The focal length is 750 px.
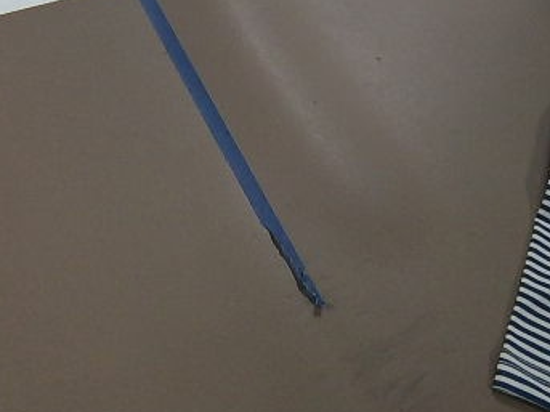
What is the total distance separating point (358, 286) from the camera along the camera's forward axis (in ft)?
1.33

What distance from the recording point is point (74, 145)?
429mm

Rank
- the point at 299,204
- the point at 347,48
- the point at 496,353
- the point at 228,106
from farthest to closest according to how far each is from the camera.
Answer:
the point at 347,48 > the point at 228,106 > the point at 299,204 > the point at 496,353

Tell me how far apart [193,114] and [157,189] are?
0.183 ft

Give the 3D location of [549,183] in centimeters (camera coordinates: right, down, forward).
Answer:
(16.6, -1.4, 44.8)

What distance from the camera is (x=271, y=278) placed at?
0.40 m

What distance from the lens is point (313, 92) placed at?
0.47m

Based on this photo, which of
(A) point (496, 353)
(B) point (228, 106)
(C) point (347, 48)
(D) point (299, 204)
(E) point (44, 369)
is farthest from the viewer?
(C) point (347, 48)

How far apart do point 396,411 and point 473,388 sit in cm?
4.4

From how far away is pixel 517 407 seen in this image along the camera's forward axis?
0.38m

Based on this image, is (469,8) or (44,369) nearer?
(44,369)

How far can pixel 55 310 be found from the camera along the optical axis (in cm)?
38.1

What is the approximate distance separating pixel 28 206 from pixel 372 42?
0.796 feet

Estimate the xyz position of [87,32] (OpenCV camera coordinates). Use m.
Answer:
(-0.117, -0.108, 0.469)

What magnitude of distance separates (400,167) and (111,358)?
0.20 metres

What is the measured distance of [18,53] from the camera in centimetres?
45.5

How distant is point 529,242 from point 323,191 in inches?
4.92

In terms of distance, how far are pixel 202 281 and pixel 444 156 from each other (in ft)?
0.56

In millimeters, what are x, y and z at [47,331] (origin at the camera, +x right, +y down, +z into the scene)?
(-113, 62, 376)

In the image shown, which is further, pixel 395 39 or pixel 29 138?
pixel 395 39

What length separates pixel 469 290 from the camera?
1.354 feet

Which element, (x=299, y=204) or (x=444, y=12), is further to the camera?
(x=444, y=12)

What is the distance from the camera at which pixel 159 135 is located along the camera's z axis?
439mm
